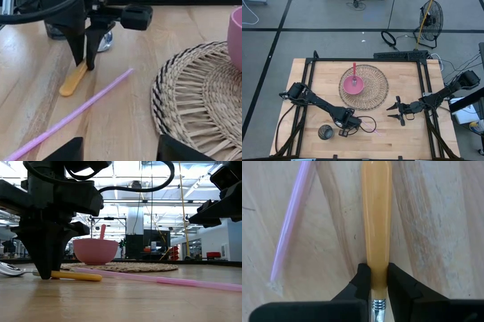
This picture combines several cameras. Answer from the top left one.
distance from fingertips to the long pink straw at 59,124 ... 17.3 cm
